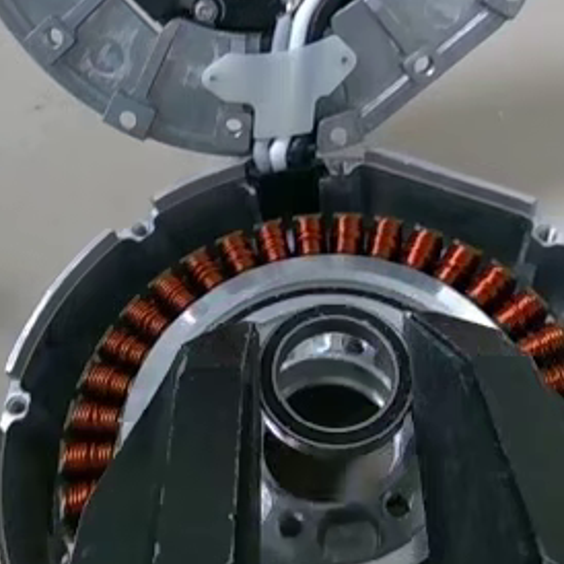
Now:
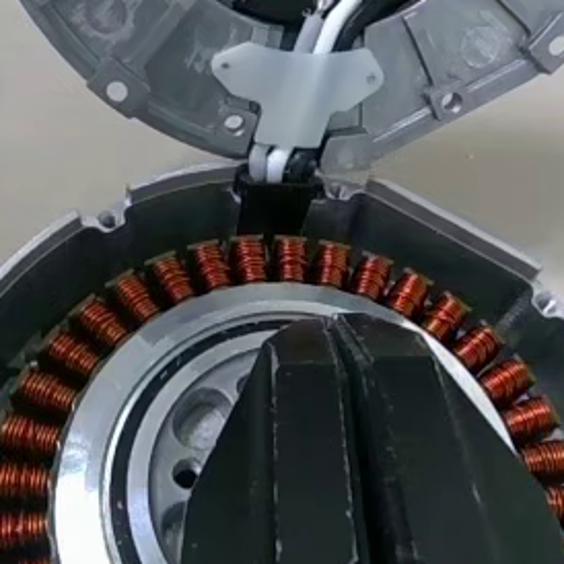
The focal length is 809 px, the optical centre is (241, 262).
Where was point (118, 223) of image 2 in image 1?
[149, 231]
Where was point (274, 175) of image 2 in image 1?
[279, 164]
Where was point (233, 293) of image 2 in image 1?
[257, 273]
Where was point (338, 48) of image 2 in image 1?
[310, 40]
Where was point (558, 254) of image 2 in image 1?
out of view
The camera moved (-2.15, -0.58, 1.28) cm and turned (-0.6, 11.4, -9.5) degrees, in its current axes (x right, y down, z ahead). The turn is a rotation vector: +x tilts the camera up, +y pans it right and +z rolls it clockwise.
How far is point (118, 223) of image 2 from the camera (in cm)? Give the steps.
In image 1: (149, 231)
Lens distortion: small
Corrected for the turn = (149, 231) rotated by (0.6, -11.4, 9.5) degrees = (-12, 192)
Shift in x = -12 − 118 = -130 px
Pixels from centre = -12 − 241 = -253 px
Depth = (focal length × move right − pixels from centre × move ahead) ÷ shift = (809 × (-2.15) − (-253) × 1.28) ÷ (-130) = (-1739.35 − (-323.84)) ÷ (-130) = -1415.51 ÷ (-130) = 10.9 cm
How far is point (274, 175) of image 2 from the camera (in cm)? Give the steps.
In image 1: (279, 164)
Lens distortion: small
Corrected for the turn = (279, 164) rotated by (0.6, -11.4, 9.5) degrees = (134, 149)
Shift in x = 134 − 274 = -140 px
Pixels from centre = 134 − 241 = -107 px
Depth = (focal length × move right − pixels from centre × move ahead) ÷ shift = (809 × (-2.15) − (-107) × 1.28) ÷ (-140) = (-1739.35 − (-136.96)) ÷ (-140) = -1602.39 ÷ (-140) = 11.4 cm
